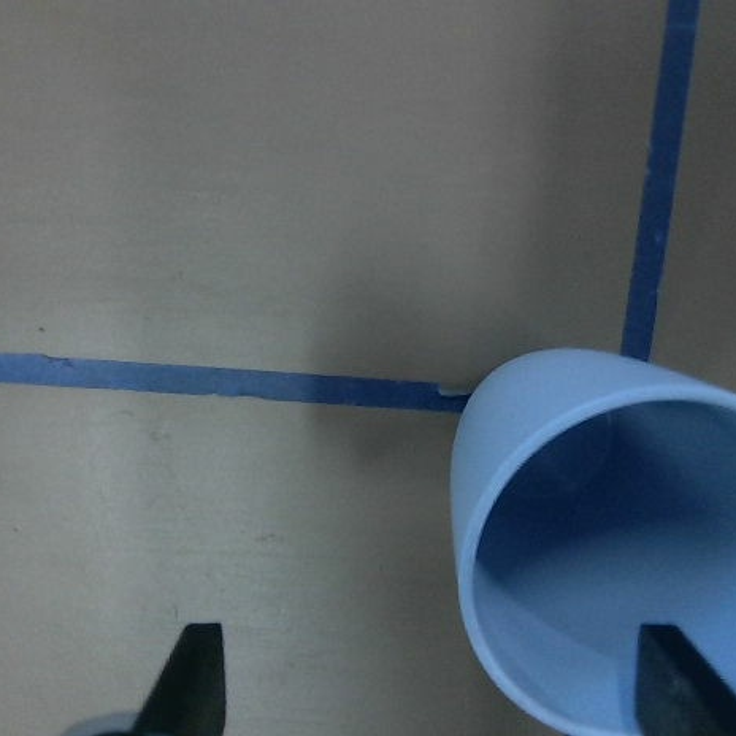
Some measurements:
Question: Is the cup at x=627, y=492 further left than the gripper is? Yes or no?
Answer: No.

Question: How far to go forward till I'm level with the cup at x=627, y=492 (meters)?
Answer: 0.080 m along the approach axis.

